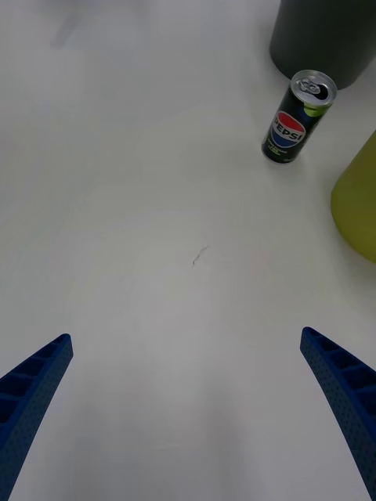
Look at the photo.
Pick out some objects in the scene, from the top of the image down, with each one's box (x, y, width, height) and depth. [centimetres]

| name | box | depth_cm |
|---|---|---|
| dark gray container | [270, 0, 106, 89] | 40.3 |
| black pepsi can | [262, 70, 75, 94] | 32.9 |
| yellow-green container | [331, 131, 45, 131] | 34.9 |

